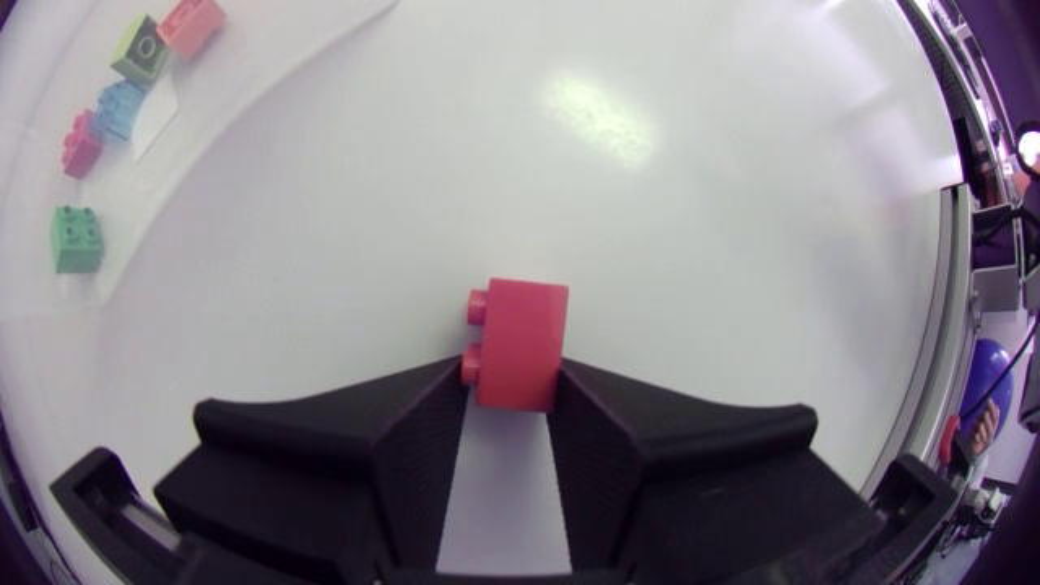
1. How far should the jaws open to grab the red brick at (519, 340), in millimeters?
Probably around 23 millimeters.
